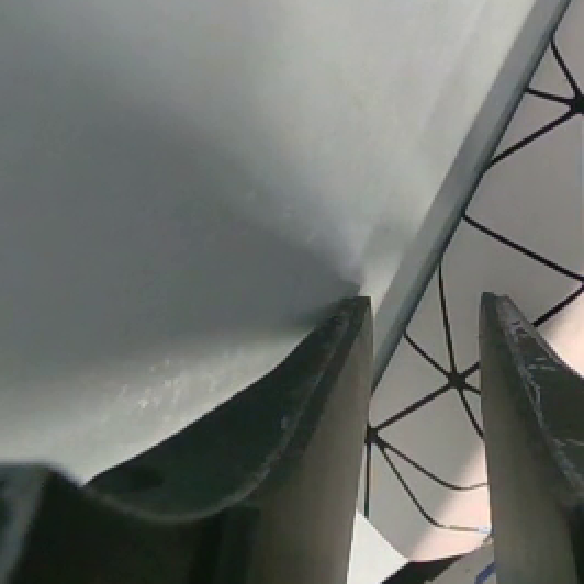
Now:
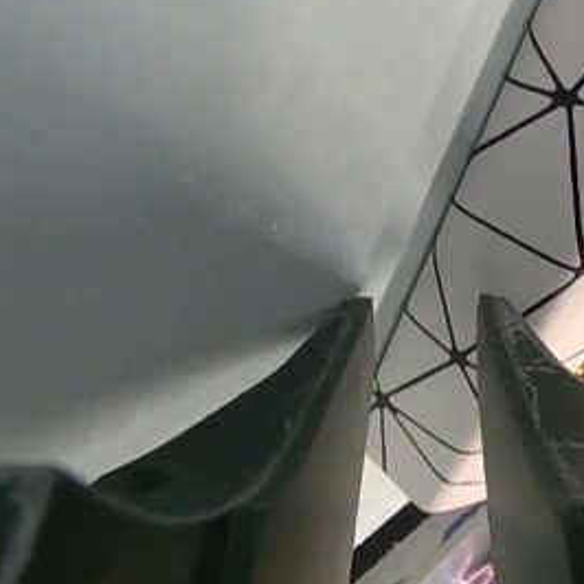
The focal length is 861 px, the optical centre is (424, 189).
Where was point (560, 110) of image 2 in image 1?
[577, 117]
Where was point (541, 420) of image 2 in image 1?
on the gripper
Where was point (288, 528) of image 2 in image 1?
on the gripper
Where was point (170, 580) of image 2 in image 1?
on the gripper
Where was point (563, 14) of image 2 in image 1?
out of view
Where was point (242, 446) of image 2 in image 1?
on the gripper
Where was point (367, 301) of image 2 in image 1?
on the gripper
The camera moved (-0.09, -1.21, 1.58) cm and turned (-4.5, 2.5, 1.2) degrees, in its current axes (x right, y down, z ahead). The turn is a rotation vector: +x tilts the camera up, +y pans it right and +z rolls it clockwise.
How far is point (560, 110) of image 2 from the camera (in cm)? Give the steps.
Same point in image 1: (577, 117)
Lens distortion: small
Without the rotation = (577, 117) rotated by (4.5, -2.5, -1.2) degrees = (538, 46)
Parallax in y = 46 − 110 = -64 px
Pixels from centre = 46 − 189 = -143 px
Depth = (focal length × move down − pixels from centre × move ahead) ÷ parallax = (861 × (-1.21) − (-143) × 1.58) ÷ (-64) = (-1041.81 − (-225.94)) ÷ (-64) = -815.87 ÷ (-64) = 12.7 cm
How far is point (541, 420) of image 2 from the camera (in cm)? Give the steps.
Same point in image 1: it moves with the camera, so can't triangulate
Depth by eye ≈ 8.9 cm
